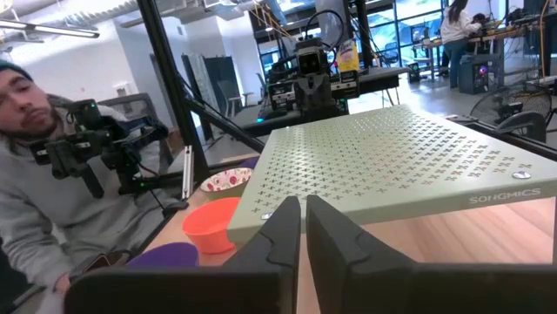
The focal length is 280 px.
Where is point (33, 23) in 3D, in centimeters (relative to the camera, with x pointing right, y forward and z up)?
(-331.3, 382.0, 186.5)

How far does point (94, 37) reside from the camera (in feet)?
13.907

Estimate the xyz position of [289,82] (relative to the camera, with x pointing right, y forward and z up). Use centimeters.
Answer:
(2.9, 59.5, 16.3)

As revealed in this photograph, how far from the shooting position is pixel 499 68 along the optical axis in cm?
381.5

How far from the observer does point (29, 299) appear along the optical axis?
662mm

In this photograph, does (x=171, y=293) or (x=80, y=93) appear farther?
(x=80, y=93)

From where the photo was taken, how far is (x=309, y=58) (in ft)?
1.890

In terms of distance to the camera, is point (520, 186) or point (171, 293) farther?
point (520, 186)

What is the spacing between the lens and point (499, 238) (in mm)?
335

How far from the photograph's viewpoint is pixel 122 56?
4379mm

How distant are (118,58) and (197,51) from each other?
51.54 inches

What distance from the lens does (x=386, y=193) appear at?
204 millimetres

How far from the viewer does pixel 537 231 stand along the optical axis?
1.087 feet

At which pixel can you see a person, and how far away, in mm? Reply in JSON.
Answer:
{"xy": [35, 174], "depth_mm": 726}

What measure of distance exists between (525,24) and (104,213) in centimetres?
463.6

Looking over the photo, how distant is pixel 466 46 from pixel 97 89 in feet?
18.848

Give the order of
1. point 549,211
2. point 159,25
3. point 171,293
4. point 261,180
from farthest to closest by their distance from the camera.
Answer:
point 159,25 → point 549,211 → point 261,180 → point 171,293

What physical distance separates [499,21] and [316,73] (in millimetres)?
4642
